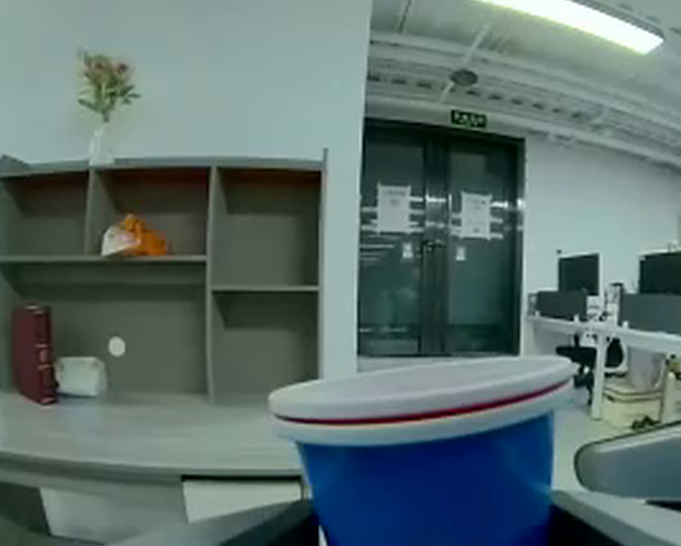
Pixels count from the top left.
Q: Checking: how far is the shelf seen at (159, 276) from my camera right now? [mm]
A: 999 millimetres
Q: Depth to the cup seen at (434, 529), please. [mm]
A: 56 millimetres
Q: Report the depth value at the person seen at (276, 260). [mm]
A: No person in view
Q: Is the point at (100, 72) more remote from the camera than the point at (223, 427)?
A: Yes
